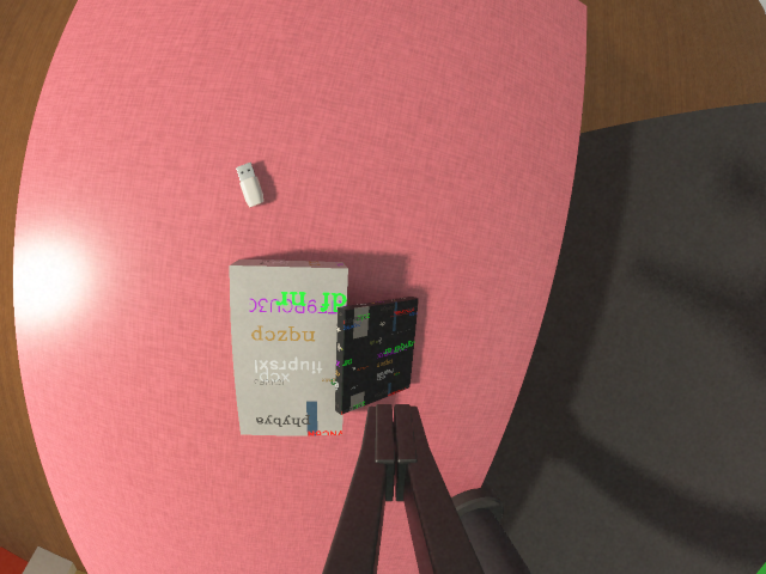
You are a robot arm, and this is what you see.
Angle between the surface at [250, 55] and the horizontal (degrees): 0
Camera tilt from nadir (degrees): 17
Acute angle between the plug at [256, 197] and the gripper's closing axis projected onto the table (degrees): 71
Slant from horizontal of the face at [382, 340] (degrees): 32
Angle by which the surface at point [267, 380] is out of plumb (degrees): 90
